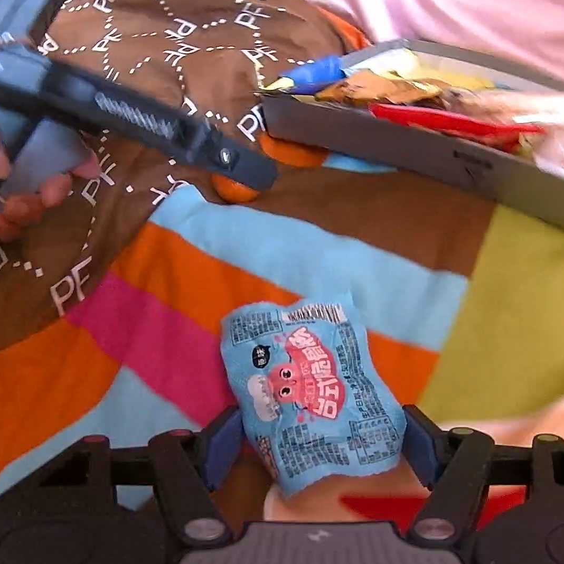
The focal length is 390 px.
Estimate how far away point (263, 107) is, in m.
0.268
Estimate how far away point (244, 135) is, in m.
0.277
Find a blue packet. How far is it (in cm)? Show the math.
Location: (320, 415)
Endpoints: (242, 411), (375, 369)
Size in pixels = √((375 - 242)² + (411 - 369)²) = 139 px
Actual size ≈ 4.8 cm
Depth = focal length · actual size / size in pixels = 390 · 4.8 / 139 = 13.5 cm
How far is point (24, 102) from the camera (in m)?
0.112
